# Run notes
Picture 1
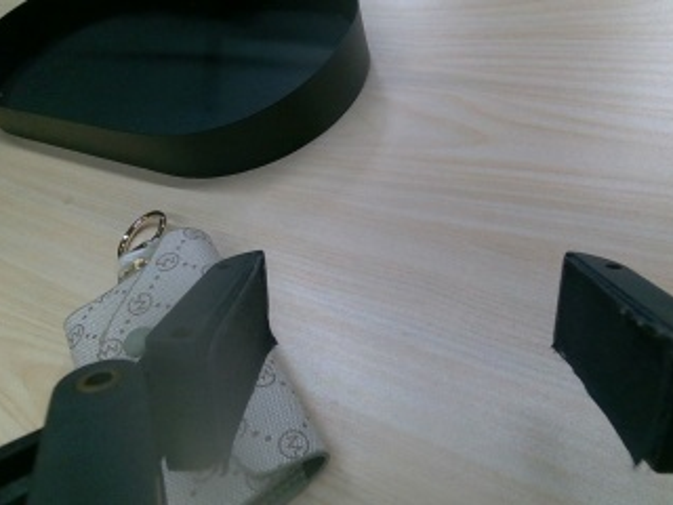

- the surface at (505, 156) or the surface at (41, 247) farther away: the surface at (41, 247)
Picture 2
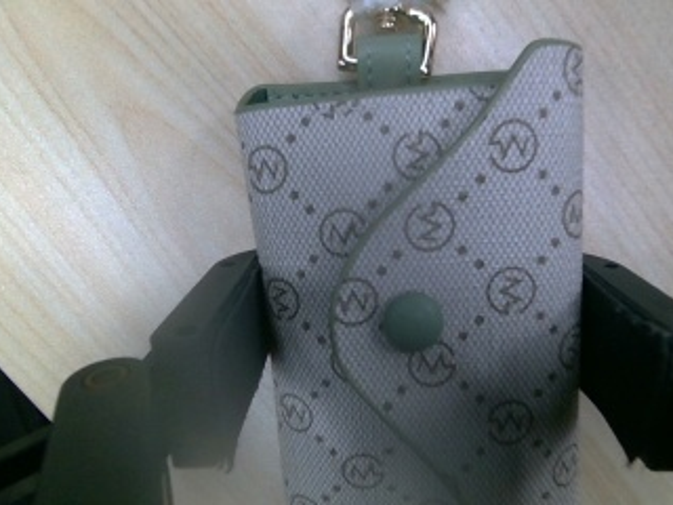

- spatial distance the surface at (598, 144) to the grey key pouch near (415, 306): 2.4 in
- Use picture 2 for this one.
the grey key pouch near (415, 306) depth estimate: 2.6 in
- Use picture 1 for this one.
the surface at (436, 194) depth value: 7.6 in
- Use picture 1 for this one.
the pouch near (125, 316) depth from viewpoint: 6.5 in
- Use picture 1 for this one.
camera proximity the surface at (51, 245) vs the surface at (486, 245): the surface at (486, 245)
